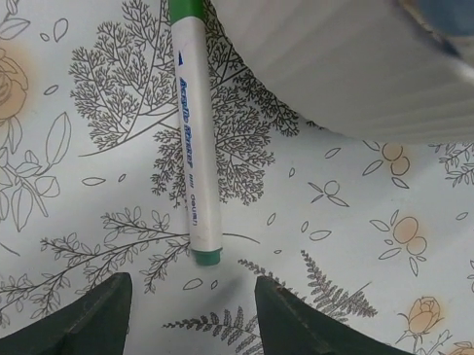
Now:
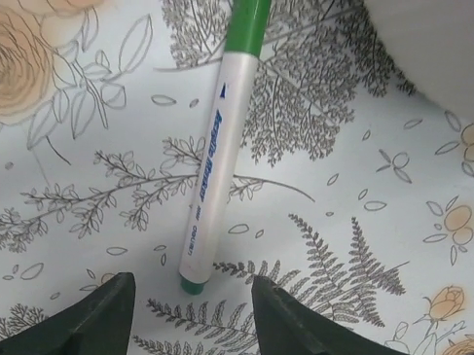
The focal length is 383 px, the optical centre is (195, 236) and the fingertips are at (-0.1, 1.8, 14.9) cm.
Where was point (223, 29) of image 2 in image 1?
[134, 109]
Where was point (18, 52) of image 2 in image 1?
out of view
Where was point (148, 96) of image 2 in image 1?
[79, 181]
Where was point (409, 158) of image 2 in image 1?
[339, 184]
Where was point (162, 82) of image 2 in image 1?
[88, 165]
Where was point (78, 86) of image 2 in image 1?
[14, 184]
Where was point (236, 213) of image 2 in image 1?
[186, 269]
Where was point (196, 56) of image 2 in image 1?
[114, 137]
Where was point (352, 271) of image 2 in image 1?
[317, 302]
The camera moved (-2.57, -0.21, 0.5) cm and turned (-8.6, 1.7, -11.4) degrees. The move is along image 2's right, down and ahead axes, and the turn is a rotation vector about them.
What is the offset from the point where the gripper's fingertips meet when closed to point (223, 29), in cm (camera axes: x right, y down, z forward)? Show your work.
Match in image 1: (134, 109)
Lens distortion: small
With the camera's turn undone = (134, 109) rotated by (8.6, -1.7, 11.4) degrees = (152, 29)
Disparity in x = 152 - 223 = -71 px
Pixels from centre = 152 - 195 = -43 px
Depth = (focal length × move right - pixels from centre × move ahead) / disparity = (383 × (-2.57) - (-43) × 0.5) / (-71) = (-984.31 - (-21.5)) / (-71) = -962.81 / (-71) = 13.6 cm
Right of the camera = (x - centre x) × depth / focal length = (223 - 195) × 13.6 / 383 = 1.0 cm
Down from the camera = (y - centre y) × depth / focal length = (29 - 236) × 13.6 / 383 = -7.4 cm
Offset = (right, down, depth) - fingertips = (1.0, -7.4, 13.6) - (-0.1, 1.8, 14.9) = (1.1, -9.2, -1.3) cm
Would closing now pinch that exact spot? no
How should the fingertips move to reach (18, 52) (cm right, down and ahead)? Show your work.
Match in image 1: out of view, so can't triangulate
Depth by eye ≈ 13.0 cm
Right of the camera ≈ -6.1 cm
Down from the camera ≈ -6.4 cm
Offset = (right, down, depth) - fingertips = (-6.1, -6.4, 13.0) - (-0.1, 1.8, 14.9) = (-6.0, -8.2, -1.9) cm
Would closing now pinch that exact spot? no
